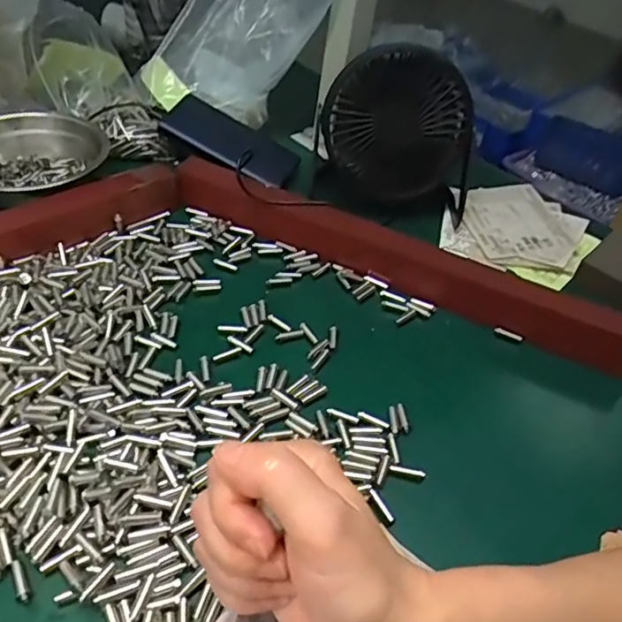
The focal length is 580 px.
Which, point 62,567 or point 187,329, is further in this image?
point 187,329

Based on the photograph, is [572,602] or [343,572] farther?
[572,602]

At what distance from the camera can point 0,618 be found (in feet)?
0.887

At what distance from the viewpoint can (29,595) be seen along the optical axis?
27.4cm

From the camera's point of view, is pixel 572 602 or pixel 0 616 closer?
pixel 572 602

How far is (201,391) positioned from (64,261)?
0.169 meters

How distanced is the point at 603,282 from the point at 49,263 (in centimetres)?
43.6

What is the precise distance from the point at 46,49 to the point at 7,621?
0.467m

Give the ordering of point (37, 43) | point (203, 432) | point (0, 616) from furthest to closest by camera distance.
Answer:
1. point (37, 43)
2. point (203, 432)
3. point (0, 616)

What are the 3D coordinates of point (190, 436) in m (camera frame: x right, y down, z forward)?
(-0.071, 0.074, 0.341)

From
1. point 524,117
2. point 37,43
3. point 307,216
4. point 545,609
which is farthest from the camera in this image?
point 524,117

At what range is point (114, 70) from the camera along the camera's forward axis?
572mm

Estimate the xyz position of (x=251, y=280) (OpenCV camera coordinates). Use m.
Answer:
(-0.047, -0.024, 0.451)

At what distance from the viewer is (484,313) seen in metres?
0.426

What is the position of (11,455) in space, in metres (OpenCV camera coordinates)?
(-0.165, 0.079, 0.317)

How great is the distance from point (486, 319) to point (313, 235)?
0.152 m

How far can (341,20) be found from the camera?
517 millimetres

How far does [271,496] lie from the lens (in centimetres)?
19.6

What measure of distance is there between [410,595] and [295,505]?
0.058 m

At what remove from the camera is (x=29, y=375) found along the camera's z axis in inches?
14.01

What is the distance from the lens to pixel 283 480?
0.645ft

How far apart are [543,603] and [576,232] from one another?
377 mm

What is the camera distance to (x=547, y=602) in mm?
222
